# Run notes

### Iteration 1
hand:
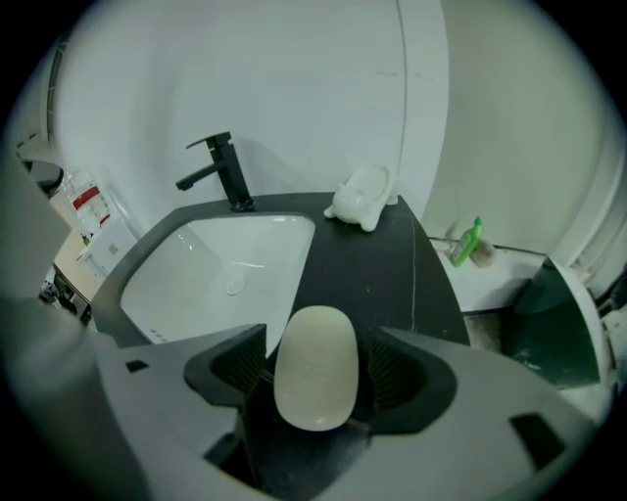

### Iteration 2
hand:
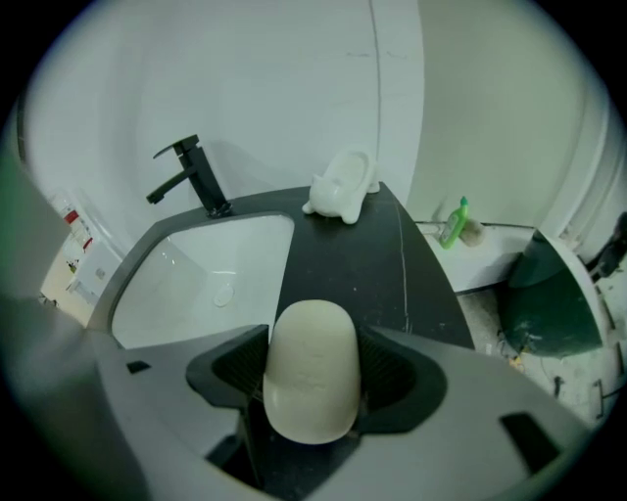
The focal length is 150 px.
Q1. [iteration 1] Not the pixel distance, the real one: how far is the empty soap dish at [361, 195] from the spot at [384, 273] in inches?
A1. about 4.6 inches

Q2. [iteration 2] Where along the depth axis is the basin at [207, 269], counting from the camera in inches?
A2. about 13.4 inches

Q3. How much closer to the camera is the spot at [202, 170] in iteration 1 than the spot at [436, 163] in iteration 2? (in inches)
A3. 6.9 inches

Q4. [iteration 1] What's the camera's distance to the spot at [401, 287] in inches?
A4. about 5.8 inches

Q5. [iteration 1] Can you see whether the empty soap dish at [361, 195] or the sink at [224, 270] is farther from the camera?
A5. the sink

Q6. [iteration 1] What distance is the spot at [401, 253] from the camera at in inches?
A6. about 7.0 inches

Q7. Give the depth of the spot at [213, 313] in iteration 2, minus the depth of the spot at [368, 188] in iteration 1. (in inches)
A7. 2.4 inches

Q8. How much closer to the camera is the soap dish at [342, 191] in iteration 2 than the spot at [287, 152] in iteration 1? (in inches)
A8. 4.0 inches

